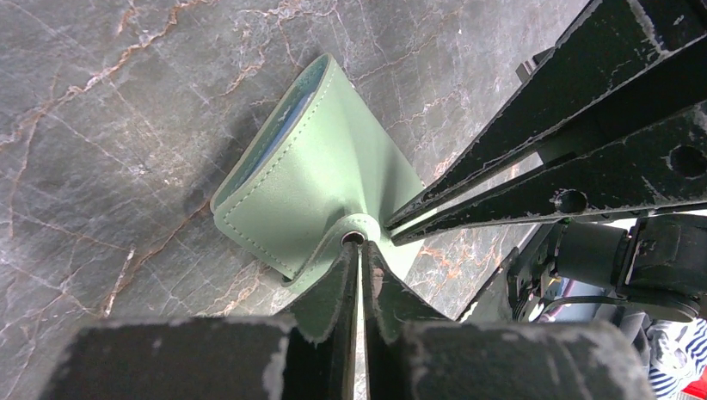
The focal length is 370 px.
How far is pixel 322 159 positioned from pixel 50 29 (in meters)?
0.082

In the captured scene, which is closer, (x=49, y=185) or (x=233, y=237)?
(x=49, y=185)

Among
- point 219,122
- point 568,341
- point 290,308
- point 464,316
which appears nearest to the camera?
point 568,341

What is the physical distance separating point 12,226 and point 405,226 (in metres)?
0.131

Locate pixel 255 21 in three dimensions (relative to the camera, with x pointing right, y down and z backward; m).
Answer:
(-0.035, -0.064, -0.133)

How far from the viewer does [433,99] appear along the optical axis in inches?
8.40

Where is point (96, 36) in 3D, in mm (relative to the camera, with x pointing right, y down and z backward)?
(-70, -45, -103)

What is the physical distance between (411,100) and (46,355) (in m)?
0.180

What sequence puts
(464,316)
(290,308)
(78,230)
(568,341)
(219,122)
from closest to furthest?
1. (568,341)
2. (290,308)
3. (78,230)
4. (219,122)
5. (464,316)

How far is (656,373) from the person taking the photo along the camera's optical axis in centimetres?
61.1

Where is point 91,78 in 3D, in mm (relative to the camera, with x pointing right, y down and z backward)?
(-72, -33, -104)

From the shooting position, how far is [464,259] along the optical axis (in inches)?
10.65

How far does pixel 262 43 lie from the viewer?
137 millimetres

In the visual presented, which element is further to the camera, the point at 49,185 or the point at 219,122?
the point at 219,122

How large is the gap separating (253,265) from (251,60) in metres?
0.078

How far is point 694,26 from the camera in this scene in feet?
0.254

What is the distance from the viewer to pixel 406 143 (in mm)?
203

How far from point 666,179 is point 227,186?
127mm

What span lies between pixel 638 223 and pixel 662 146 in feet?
1.038

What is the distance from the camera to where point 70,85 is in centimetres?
10.1

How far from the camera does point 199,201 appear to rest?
0.426ft

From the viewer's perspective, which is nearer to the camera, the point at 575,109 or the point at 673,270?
the point at 575,109

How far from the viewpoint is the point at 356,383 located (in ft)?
0.676
